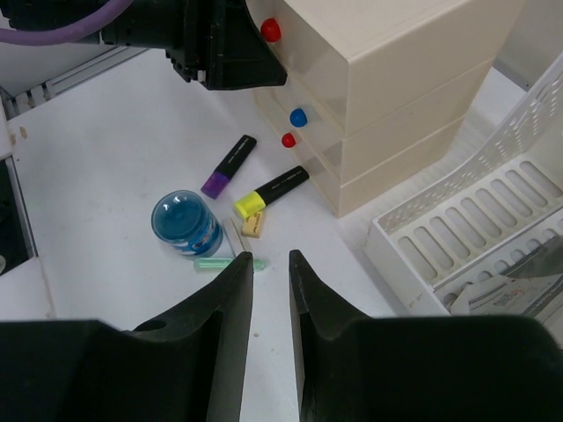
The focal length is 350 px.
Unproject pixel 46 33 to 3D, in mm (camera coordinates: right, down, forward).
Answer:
(-163, -124, 236)

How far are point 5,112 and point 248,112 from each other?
45.8 centimetres

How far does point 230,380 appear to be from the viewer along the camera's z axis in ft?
0.33

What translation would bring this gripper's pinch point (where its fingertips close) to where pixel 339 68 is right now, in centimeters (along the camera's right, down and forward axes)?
(4.3, -11.7, 8.4)

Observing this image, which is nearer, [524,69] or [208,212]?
[208,212]

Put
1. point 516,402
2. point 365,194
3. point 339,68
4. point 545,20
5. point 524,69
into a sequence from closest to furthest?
point 516,402, point 339,68, point 365,194, point 545,20, point 524,69

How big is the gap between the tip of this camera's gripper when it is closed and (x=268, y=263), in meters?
0.28

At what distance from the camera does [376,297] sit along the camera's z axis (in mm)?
390

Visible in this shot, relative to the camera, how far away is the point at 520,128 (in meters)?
0.34

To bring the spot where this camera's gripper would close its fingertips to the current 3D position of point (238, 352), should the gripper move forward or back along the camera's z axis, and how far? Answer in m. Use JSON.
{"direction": "back", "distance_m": 0.029}

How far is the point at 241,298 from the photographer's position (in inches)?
4.94

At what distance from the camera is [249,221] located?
0.43 m

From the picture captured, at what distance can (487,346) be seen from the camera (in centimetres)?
3.2

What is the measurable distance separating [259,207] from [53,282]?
0.28 metres

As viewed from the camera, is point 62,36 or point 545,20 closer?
point 62,36

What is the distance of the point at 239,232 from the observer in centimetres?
44.5

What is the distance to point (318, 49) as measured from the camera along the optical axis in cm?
24.8

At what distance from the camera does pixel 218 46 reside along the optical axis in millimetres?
265

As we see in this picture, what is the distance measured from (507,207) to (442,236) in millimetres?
86

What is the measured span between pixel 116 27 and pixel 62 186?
0.36 meters

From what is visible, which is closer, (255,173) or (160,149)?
(255,173)

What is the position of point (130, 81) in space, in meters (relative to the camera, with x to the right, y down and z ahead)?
(-0.262, -0.227, 0.593)

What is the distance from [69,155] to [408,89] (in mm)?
507

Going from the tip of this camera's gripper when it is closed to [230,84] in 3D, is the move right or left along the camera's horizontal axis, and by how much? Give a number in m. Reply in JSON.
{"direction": "left", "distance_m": 0.040}

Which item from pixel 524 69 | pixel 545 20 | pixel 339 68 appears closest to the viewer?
pixel 339 68

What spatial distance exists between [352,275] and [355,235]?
0.167 feet

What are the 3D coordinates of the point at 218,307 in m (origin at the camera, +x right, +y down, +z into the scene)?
(-0.016, 0.024, 0.088)
